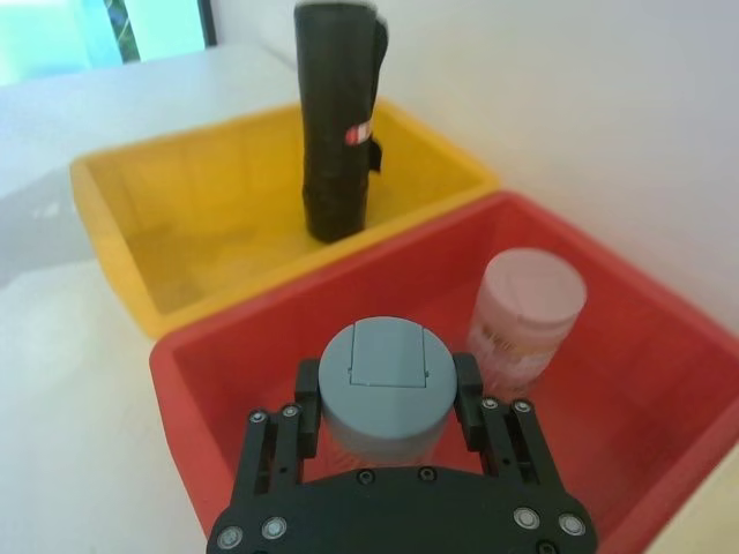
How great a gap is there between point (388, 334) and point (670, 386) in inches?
6.77

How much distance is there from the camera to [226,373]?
22.8 centimetres

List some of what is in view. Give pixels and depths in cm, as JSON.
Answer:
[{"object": "blue-grey-capped bottle", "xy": [383, 382], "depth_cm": 15.9}, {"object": "held bottle", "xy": [528, 313], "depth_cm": 20.6}]

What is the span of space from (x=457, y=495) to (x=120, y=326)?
25.8cm

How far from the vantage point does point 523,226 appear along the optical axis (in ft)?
0.929

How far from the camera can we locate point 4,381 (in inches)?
10.33

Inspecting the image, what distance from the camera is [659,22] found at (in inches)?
9.57

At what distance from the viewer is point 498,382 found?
0.245 m

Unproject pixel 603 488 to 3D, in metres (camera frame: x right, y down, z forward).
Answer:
(0.119, 0.108, 0.230)

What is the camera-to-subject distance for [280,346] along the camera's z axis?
241 mm

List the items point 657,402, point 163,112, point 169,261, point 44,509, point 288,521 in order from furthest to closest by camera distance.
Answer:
point 163,112 > point 169,261 > point 657,402 > point 44,509 > point 288,521

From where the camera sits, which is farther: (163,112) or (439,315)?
(163,112)

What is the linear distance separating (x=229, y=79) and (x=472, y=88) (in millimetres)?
321

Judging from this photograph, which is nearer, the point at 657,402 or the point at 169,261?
the point at 657,402

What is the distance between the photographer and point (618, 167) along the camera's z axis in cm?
29.4

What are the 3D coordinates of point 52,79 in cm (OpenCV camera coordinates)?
(-38.1, -23.7, 53.6)

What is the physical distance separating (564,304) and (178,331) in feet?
0.580

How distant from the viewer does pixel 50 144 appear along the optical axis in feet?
1.411
